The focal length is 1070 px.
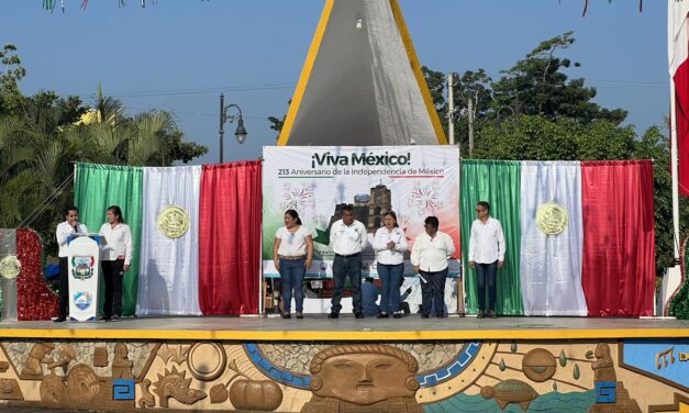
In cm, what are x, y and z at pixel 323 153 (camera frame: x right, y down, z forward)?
(-30, -78, 1555)

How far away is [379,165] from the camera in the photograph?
15.5 m

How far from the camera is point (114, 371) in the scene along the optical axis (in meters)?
12.3

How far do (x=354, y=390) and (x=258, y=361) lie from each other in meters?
1.14

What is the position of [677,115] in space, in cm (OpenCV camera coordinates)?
(489, -133, 1564)

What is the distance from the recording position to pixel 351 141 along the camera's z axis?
1684 cm

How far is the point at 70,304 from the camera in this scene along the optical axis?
47.8 feet

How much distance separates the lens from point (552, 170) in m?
15.3

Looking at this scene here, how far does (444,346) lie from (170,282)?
5550 millimetres

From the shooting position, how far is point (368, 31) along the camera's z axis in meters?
17.3

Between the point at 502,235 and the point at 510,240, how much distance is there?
0.62 meters

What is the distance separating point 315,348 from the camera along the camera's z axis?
11.8 m

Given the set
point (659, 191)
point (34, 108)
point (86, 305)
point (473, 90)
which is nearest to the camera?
point (86, 305)

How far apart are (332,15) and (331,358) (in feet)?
24.5

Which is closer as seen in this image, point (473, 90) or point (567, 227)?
point (567, 227)

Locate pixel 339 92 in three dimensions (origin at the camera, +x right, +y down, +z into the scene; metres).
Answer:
(-0.09, -1.82, 17.05)

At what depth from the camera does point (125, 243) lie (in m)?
15.0

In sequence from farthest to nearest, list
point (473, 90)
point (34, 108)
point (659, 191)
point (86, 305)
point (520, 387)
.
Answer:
1. point (473, 90)
2. point (659, 191)
3. point (34, 108)
4. point (86, 305)
5. point (520, 387)

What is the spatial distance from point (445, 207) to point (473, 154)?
30.7 meters

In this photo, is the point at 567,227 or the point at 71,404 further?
the point at 567,227

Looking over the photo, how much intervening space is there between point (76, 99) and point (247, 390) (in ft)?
80.3

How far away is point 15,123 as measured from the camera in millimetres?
21375
